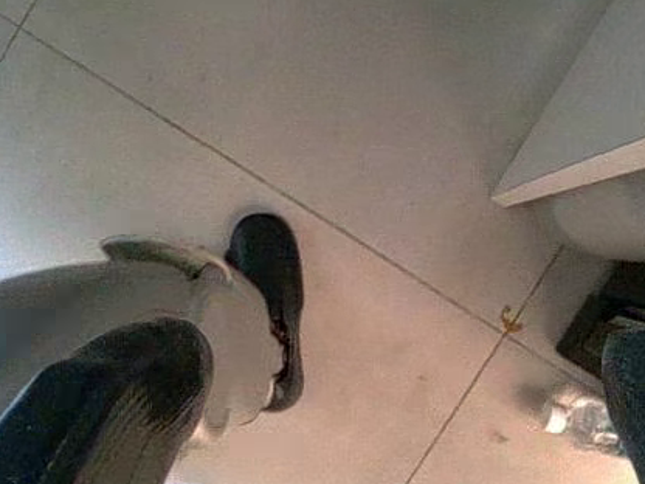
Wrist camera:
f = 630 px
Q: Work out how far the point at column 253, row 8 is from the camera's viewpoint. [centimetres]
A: approx. 62.7 centimetres
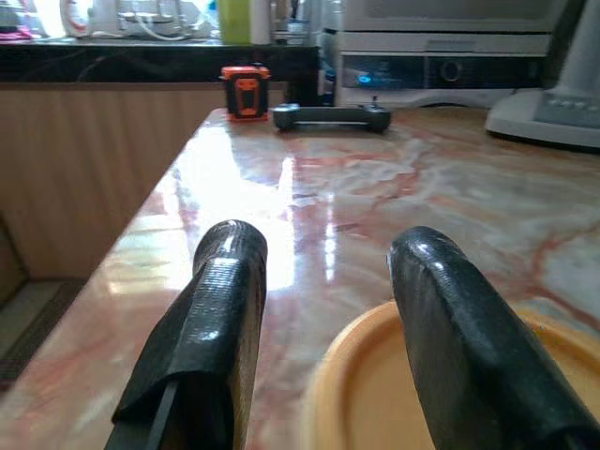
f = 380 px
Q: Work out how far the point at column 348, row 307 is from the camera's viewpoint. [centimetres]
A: approx. 25.3 centimetres
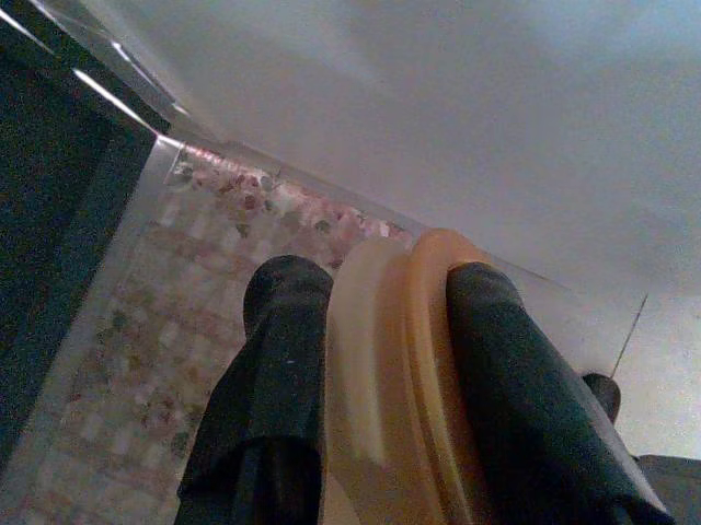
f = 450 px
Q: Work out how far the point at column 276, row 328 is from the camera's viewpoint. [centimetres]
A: approx. 6.5 centimetres
